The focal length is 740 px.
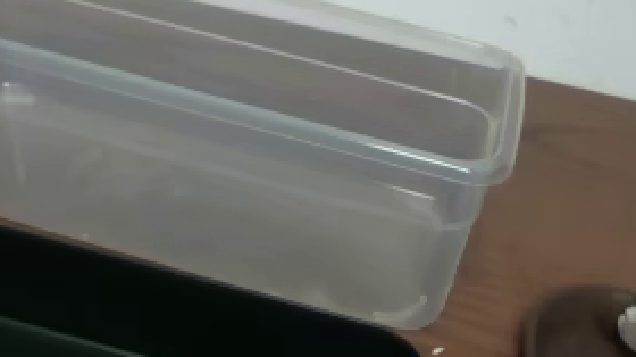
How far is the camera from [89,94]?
12.77 inches

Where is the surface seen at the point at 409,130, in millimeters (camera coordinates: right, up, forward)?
(56, 29, 440)

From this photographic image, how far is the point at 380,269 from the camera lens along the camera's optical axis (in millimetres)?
348

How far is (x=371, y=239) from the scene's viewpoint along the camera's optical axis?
1.111 feet

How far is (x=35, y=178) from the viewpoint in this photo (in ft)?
1.181

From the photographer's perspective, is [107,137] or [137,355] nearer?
[137,355]

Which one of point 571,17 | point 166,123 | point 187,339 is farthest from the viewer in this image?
point 571,17

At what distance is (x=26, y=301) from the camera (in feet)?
1.022

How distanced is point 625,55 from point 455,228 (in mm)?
334

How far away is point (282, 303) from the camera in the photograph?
286 millimetres

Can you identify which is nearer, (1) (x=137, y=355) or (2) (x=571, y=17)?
(1) (x=137, y=355)

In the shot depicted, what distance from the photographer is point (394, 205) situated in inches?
12.79

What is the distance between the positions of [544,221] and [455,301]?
0.100m

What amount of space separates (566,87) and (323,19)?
27.2 cm

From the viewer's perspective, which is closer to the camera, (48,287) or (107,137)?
(48,287)

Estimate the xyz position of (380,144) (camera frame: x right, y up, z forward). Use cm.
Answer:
(2.7, 1.4, 30.9)

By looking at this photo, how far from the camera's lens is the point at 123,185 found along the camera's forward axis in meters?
0.350

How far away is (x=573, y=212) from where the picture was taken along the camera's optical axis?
43.9cm

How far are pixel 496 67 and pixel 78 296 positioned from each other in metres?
0.234

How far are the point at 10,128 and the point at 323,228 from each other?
0.481ft

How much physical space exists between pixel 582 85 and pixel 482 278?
11.38 inches

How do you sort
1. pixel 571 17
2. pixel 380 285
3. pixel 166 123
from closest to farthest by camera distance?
pixel 166 123
pixel 380 285
pixel 571 17

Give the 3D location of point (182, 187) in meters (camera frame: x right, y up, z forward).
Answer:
(-0.060, -0.004, 0.343)
